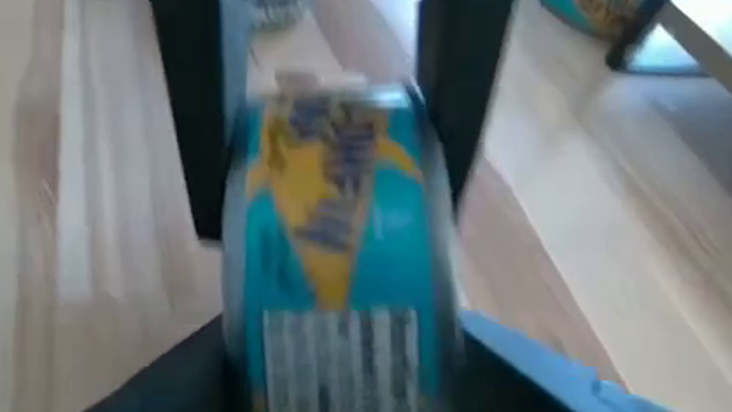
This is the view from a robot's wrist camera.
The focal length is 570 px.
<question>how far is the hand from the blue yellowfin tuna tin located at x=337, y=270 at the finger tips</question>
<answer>32 mm.</answer>
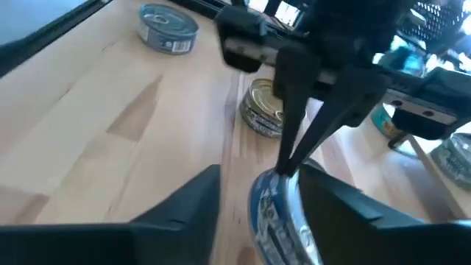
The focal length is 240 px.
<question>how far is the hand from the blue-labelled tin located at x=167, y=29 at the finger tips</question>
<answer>297 mm.</answer>
